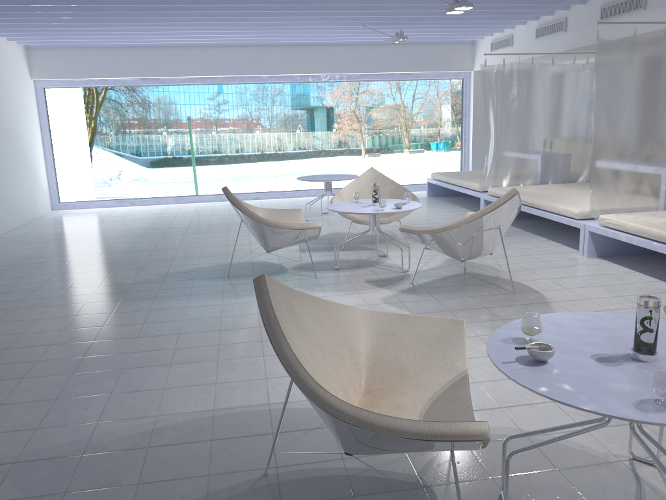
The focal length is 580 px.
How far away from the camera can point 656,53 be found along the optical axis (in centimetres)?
488

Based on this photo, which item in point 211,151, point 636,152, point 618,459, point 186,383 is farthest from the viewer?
point 211,151

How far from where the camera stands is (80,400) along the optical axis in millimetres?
2741

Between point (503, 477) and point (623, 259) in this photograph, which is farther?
point (623, 259)

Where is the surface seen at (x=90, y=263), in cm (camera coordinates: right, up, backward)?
(-232, -13, -552)

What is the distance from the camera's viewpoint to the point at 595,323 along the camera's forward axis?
6.64 feet

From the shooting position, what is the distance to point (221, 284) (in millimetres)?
4652

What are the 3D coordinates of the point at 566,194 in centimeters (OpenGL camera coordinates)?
(252, 60, -624)

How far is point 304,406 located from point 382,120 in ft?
31.1

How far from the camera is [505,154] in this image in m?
7.19

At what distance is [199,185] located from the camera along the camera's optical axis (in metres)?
11.1

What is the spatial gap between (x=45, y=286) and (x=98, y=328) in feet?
4.44

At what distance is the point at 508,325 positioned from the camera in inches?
79.8

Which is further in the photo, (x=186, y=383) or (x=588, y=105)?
(x=588, y=105)

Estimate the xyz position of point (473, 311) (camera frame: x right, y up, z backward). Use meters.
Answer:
(0.93, -0.41, -3.81)

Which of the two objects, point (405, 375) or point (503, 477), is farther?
point (405, 375)

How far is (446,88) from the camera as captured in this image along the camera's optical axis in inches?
453

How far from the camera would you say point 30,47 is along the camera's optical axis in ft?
28.0

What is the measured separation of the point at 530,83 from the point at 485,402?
18.1ft

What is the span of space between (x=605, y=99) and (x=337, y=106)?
22.6 feet

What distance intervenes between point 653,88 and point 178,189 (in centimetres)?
838

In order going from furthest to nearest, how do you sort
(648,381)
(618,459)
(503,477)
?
(618,459), (503,477), (648,381)

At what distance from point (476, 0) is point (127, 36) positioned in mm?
4788
